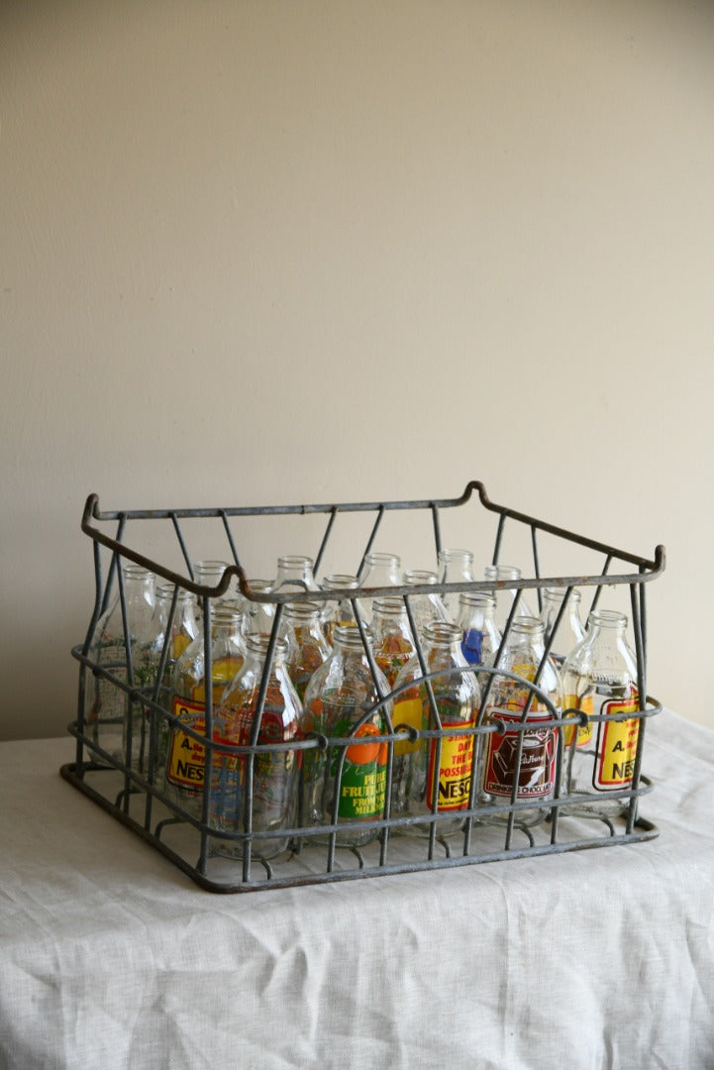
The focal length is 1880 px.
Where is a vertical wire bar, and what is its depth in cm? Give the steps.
Location: (206, 734)
Endpoints: (204, 875), (209, 595)
Size in pixels = √((209 - 204)² + (875 - 595)²) = 280 px
Real size ≈ 22.2 cm
Depth = focal length × real size / size in pixels = 1880 × 22.2 / 280 = 149.1 cm
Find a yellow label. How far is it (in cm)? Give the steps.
Location: (617, 746)
Endpoints: (610, 790), (624, 698)
Size in pixels = √((624 - 610)² + (790 - 698)²) = 93 px
Real size ≈ 8.0 cm
Depth = focal length × real size / size in pixels = 1880 × 8.0 / 93 = 161.7 cm
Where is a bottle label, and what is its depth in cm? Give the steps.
Location: (361, 775)
Endpoints: (361, 725), (362, 819)
Size in pixels = √((362 - 361)² + (819 - 725)²) = 94 px
Real size ≈ 7.6 cm
Depth = focal length × real size / size in pixels = 1880 × 7.6 / 94 = 152.0 cm
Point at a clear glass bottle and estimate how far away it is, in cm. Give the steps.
Location: (265, 762)
Endpoints: (253, 854), (265, 636)
Size in pixels = √((265 - 253)² + (854 - 636)²) = 218 px
Real size ≈ 17.6 cm
Depth = focal length × real size / size in pixels = 1880 × 17.6 / 218 = 151.8 cm
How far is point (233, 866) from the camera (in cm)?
152.3
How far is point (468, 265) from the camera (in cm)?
211.8
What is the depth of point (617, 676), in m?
1.661
